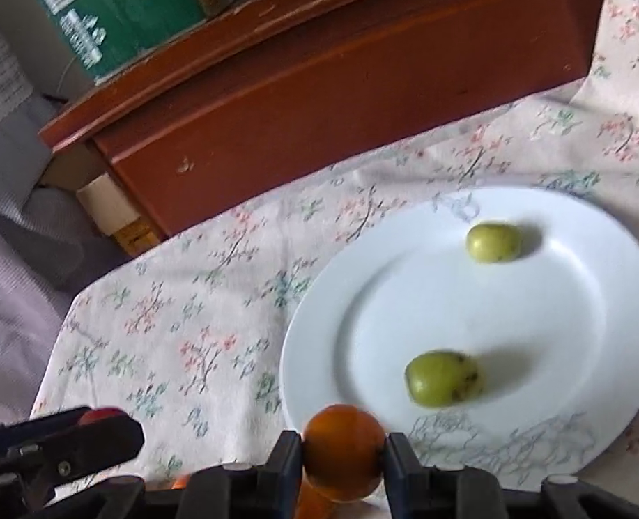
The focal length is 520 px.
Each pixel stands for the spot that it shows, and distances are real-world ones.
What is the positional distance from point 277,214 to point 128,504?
0.349 m

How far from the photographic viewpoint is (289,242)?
390 mm

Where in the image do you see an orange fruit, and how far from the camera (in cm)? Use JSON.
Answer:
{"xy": [345, 453], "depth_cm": 13.0}

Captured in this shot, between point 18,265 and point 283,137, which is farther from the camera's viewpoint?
point 18,265

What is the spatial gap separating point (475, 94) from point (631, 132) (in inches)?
4.77

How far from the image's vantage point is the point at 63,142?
39.0 centimetres

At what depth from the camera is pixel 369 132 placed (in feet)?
1.312

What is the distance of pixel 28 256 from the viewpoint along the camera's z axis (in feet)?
1.852

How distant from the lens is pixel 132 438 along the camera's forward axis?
16.7 cm

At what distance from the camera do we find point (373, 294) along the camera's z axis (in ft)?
1.004

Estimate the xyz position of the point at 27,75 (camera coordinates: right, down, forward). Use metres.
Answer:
(-0.467, -0.309, 0.705)

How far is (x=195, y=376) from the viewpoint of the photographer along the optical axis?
0.337m

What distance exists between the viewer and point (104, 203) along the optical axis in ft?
1.934

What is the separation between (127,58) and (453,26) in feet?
0.775

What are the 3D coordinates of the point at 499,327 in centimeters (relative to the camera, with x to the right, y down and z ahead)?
(9.1, 3.3, 25.0)

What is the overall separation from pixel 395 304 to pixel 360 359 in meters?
0.039

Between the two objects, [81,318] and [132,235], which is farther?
[132,235]
